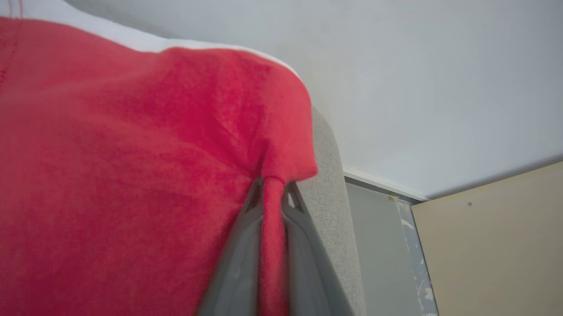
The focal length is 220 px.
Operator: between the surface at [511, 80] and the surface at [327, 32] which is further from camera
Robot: The surface at [511, 80]
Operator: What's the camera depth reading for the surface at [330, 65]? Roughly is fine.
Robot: 0.33 metres
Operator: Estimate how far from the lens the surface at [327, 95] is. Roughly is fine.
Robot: 0.38 metres
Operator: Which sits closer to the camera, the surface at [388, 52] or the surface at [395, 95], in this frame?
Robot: The surface at [388, 52]
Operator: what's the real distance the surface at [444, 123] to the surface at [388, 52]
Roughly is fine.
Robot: 0.22 metres
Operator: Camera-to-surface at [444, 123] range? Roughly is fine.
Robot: 0.43 metres
